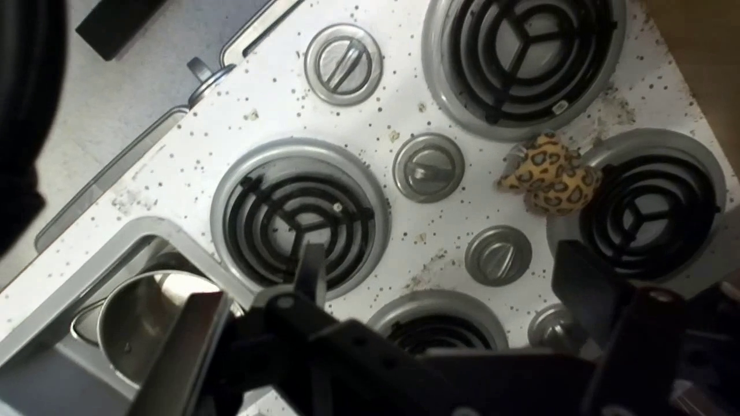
Prompt: Find the distance between the stovetop @ (263, 108) and the camera. Use metres. Number only.
Response: 0.30

Prompt: Planning a pinch grasp on the burner @ (299, 194): how wide is it in metres? Number only.
Response: 0.13

Prompt: How far does the camera sit from the burner @ (299, 194) in metres? Number only.
Response: 0.31

